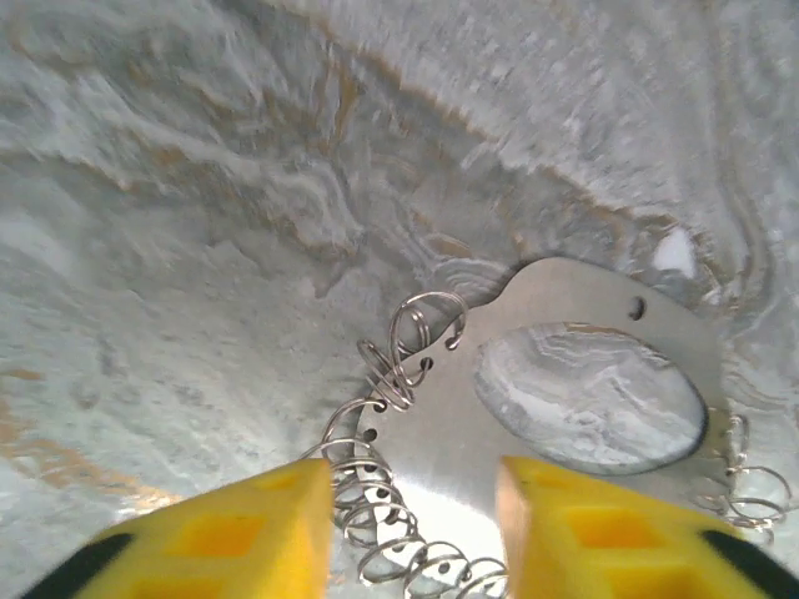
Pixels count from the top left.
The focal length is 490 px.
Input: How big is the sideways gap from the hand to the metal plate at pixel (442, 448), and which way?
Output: About 1.0 cm right, I think.
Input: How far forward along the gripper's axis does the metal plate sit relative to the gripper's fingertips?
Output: The metal plate: 5.3 cm.
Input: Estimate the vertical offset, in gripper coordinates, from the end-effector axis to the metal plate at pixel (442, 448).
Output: Move the gripper 3.9 cm down.
